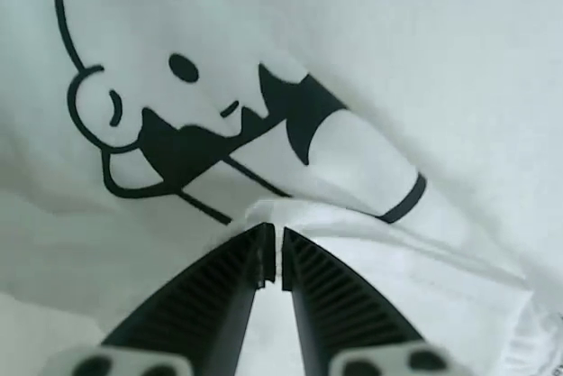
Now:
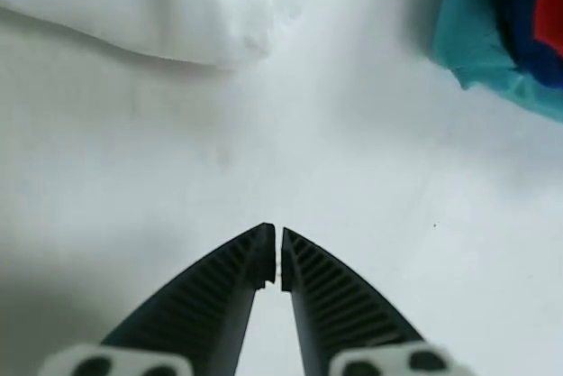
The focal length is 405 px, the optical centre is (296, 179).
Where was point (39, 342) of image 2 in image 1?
out of view
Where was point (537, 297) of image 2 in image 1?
out of view
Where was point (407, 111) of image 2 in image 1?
out of view
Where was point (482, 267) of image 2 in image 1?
out of view
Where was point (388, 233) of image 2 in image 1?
out of view
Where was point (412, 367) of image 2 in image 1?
on the gripper
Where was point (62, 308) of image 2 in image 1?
out of view
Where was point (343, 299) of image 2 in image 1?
on the gripper
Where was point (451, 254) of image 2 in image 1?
out of view
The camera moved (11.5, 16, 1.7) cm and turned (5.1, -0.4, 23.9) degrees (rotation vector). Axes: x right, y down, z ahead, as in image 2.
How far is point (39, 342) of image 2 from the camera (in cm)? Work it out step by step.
In image 1: out of view, so can't triangulate
Estimated depth ≈ 16.8 cm
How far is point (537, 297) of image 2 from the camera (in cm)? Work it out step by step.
In image 1: out of view, so can't triangulate
Estimated depth ≈ 19.2 cm
